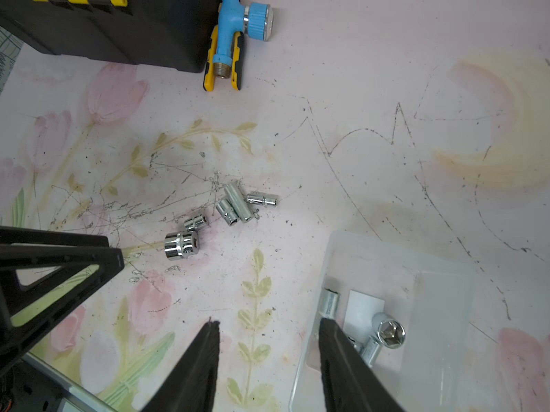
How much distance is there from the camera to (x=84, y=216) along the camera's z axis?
331 mm

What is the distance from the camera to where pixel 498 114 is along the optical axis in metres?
0.26

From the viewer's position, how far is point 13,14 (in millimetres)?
295

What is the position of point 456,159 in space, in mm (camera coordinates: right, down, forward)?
(200, -48, 263)

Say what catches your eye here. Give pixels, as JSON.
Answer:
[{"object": "clear storage box", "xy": [440, 303]}]

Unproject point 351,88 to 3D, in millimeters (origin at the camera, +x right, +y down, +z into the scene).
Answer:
(96, -140, 295)

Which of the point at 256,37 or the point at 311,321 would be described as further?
the point at 256,37

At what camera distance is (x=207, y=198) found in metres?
0.30

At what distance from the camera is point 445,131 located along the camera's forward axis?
26.9 cm

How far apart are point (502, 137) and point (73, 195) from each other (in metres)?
0.56

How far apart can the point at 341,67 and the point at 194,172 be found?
0.764ft

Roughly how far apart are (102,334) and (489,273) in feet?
1.50

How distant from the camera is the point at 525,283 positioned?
237mm

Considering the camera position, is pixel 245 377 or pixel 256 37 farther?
pixel 256 37

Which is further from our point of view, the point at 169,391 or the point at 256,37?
the point at 256,37

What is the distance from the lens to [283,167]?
0.29 meters

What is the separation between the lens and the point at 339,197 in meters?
0.28

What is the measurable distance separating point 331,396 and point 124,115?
0.41 meters
